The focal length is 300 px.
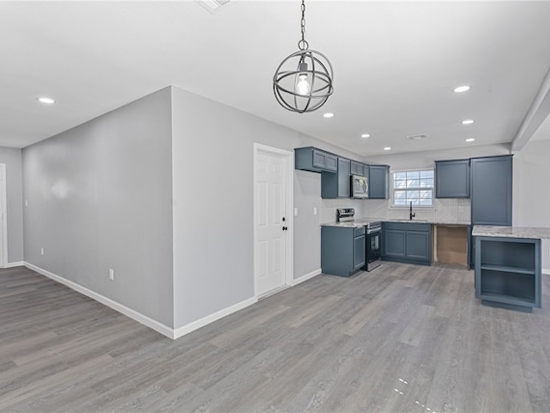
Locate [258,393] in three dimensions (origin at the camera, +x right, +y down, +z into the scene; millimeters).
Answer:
(-119, 1335, 2113)

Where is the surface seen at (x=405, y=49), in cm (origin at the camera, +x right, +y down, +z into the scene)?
(101, -121, 231)

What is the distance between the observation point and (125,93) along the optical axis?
10.2 feet

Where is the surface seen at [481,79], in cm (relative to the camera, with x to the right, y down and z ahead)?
(198, -122, 288)

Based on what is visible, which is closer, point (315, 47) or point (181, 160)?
point (315, 47)

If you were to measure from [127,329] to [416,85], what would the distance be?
3.93 metres

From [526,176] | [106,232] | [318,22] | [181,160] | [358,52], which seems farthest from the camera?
[526,176]

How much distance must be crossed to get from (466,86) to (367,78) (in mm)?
1078

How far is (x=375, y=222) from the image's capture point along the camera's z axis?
627cm

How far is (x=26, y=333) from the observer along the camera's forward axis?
3050 millimetres

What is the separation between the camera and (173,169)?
2.91m

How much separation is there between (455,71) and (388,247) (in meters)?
4.57

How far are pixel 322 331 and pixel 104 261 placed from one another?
2.87 meters

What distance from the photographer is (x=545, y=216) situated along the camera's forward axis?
5.56m

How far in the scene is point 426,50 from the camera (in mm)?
2335

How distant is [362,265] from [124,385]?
442 centimetres

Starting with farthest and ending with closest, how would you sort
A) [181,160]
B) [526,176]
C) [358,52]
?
[526,176] → [181,160] → [358,52]

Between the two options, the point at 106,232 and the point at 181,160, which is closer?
the point at 181,160

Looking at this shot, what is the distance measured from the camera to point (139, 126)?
3274 mm

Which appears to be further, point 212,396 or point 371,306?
point 371,306

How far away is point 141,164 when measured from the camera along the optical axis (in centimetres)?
325

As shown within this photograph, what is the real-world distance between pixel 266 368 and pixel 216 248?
1.42 m

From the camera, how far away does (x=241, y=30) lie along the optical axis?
6.61 ft
